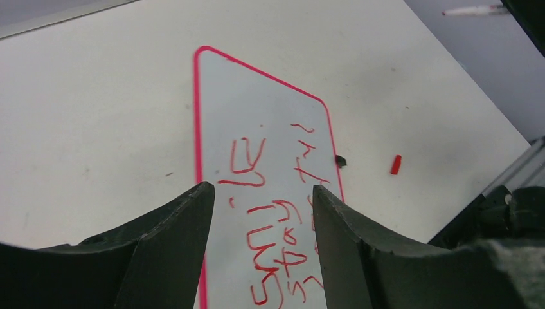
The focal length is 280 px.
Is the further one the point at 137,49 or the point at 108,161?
the point at 137,49

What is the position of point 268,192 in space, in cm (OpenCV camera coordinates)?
(-0.3, 4.3, 34.8)

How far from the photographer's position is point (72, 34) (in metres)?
0.512

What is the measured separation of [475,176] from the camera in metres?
0.571

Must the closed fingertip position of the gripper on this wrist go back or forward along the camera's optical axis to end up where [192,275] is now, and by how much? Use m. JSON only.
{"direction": "back", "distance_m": 0.037}

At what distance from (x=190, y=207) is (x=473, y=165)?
65.6cm

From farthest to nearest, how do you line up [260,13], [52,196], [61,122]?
[260,13]
[61,122]
[52,196]

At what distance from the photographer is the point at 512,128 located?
63.6 centimetres

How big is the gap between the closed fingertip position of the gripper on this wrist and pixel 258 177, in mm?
194

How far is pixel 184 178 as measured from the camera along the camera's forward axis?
0.457 metres

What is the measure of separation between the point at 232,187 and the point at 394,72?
49.9 centimetres

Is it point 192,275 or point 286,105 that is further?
point 286,105

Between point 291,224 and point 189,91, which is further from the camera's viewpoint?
point 189,91

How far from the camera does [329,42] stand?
2.013 feet

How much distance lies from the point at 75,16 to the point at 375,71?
61.9cm

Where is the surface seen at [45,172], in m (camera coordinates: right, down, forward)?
(-0.352, 0.023, 0.429)

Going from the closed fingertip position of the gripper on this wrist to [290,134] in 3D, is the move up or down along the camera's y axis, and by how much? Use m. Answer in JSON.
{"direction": "up", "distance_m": 0.051}

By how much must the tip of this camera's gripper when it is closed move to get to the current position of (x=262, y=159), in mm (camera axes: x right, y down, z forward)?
(-6, -14, 206)

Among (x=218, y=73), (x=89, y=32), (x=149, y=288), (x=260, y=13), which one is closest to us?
(x=149, y=288)

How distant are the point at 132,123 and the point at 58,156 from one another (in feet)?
0.400

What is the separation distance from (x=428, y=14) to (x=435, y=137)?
38.3 cm

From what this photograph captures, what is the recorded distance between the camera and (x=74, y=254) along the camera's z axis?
0.045m

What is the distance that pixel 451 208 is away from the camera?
21.09 inches

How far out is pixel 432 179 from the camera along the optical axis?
21.58 inches

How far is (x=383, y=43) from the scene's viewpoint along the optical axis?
0.645 meters

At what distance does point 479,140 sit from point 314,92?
38.3 centimetres

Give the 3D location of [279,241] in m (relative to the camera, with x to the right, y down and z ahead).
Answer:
(0.011, 0.101, 0.339)
